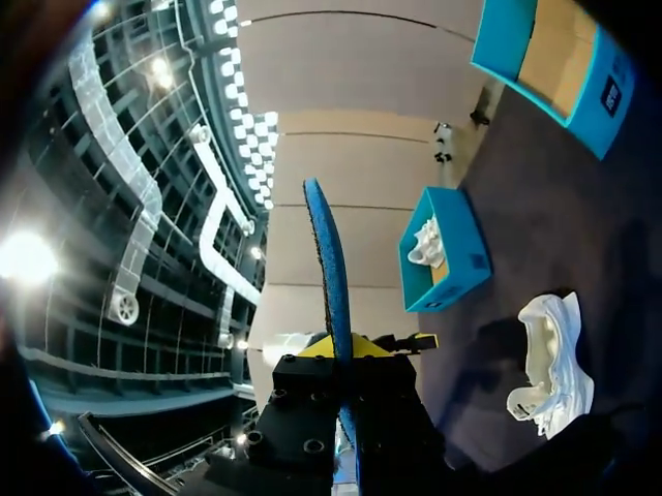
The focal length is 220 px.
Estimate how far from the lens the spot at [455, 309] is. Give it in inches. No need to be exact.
About 26 in.

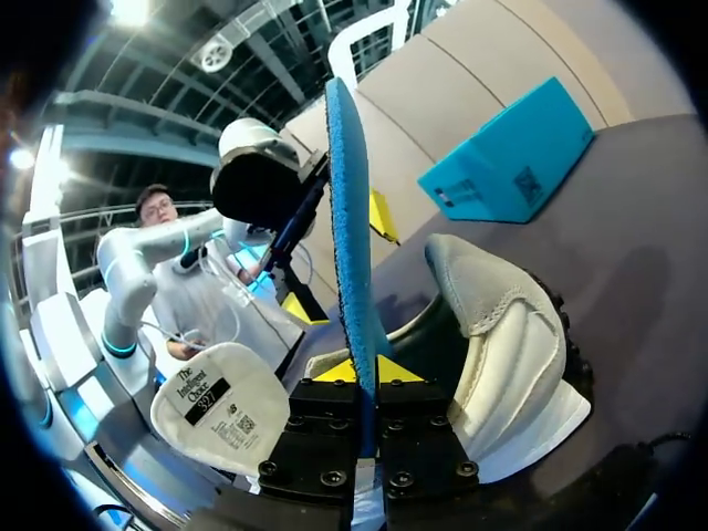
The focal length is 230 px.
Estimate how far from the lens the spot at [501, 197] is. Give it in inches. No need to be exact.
About 11 in.

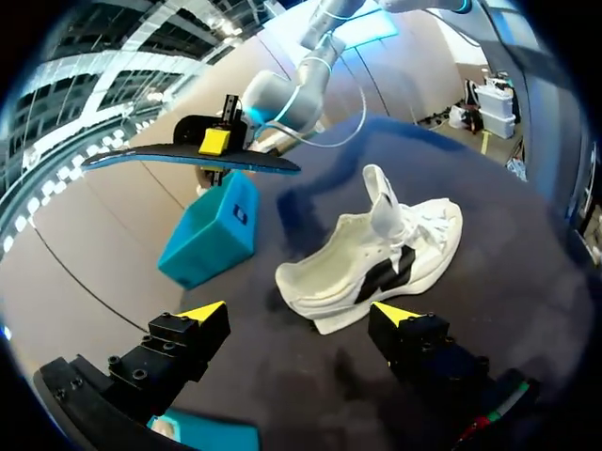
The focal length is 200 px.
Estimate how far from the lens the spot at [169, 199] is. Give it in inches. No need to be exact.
About 83 in.

